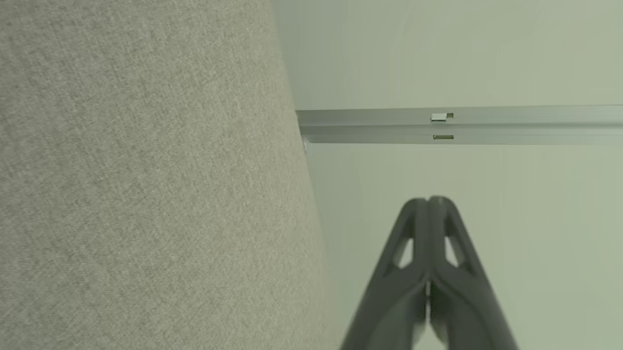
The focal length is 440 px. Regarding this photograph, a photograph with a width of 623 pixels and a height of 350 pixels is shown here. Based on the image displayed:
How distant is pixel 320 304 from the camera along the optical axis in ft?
1.510

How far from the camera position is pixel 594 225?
67.8cm

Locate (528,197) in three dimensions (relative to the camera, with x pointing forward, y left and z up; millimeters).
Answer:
(699, -370, -39)

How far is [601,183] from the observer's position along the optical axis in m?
0.639

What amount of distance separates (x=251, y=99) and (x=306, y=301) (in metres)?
0.195

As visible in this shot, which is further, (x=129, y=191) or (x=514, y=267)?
(x=514, y=267)

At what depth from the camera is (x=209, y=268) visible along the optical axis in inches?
10.63

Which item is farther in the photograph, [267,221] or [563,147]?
[563,147]

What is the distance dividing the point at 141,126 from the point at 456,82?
531 mm

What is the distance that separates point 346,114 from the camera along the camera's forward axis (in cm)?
75.0

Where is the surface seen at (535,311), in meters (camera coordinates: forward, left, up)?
(0.812, -0.450, -0.279)

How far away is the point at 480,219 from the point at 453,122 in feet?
0.648

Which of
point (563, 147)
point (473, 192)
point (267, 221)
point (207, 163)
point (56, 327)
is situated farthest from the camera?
point (473, 192)

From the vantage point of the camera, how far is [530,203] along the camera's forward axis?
2.305 ft

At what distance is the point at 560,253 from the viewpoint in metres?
0.729

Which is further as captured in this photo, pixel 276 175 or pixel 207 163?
pixel 276 175

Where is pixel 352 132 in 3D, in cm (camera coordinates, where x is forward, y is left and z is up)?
(76.3, -7.1, 7.1)

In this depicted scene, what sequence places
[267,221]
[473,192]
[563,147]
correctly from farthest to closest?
[473,192]
[563,147]
[267,221]

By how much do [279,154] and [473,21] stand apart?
38.3cm

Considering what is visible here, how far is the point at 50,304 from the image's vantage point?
0.593 feet

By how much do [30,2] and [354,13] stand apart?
532 mm

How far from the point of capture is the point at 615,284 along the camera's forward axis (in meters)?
0.719

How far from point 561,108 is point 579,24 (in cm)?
12.4
